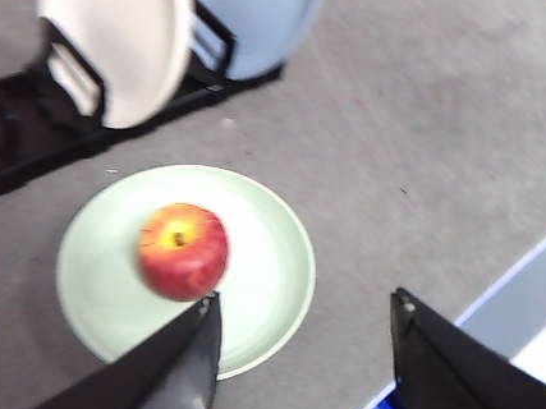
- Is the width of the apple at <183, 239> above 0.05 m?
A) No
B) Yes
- B
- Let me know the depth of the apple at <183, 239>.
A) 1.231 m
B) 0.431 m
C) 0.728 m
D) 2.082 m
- B
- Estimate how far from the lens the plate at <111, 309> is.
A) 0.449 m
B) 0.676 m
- A
